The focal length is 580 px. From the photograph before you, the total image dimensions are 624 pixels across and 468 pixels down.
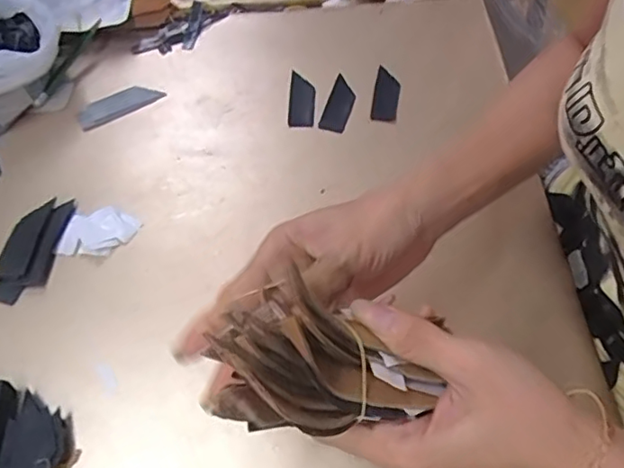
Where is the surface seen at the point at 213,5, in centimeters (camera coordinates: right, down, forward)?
(-9.9, -23.0, 59.0)

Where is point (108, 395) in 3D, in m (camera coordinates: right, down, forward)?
(-0.137, 0.109, 0.398)

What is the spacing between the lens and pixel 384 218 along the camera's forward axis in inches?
11.79

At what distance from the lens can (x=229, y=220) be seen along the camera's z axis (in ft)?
1.533

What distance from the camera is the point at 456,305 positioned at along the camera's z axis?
43.1 cm

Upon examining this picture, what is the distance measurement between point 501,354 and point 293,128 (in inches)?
12.62

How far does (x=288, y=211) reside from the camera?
0.468m

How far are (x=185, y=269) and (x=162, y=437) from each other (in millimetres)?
125

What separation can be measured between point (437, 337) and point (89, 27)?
1.566ft

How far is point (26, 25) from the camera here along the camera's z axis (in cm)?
53.0

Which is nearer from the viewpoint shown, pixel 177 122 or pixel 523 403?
pixel 523 403

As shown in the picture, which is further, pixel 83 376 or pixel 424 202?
pixel 83 376

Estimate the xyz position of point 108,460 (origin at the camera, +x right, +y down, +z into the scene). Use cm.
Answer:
(-12.9, 14.4, 37.5)

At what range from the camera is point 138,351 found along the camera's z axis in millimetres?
416

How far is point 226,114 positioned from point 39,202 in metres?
0.170

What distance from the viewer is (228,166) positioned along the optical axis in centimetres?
49.0

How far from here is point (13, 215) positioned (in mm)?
472

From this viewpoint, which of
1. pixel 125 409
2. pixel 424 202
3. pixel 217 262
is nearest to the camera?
pixel 424 202

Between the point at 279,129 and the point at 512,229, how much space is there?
215 millimetres

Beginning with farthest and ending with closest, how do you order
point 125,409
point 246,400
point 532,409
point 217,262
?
point 217,262
point 125,409
point 532,409
point 246,400

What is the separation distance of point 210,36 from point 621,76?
1.375ft

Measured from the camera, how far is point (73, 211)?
47.4cm
